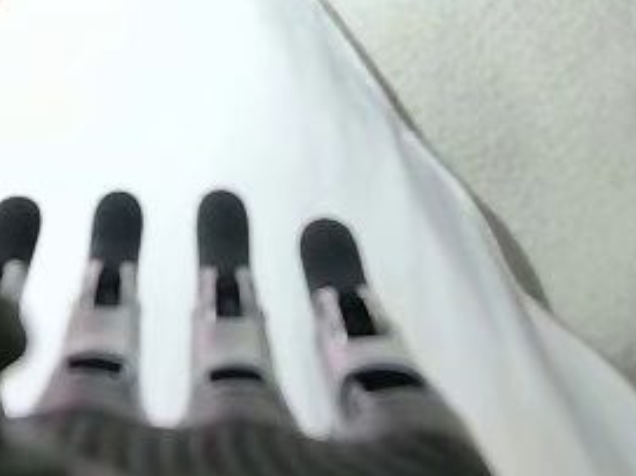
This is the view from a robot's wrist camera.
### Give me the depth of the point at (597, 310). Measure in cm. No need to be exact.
Estimated at 50 cm.

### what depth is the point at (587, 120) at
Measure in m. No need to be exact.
I'd say 0.54 m.

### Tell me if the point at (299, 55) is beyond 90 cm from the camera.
nope

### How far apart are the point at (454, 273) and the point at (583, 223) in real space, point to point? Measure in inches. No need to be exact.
My estimate is 4 in.

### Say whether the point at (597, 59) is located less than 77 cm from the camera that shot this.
yep

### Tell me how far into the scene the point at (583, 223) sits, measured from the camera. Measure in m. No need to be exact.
It's 0.52 m away.

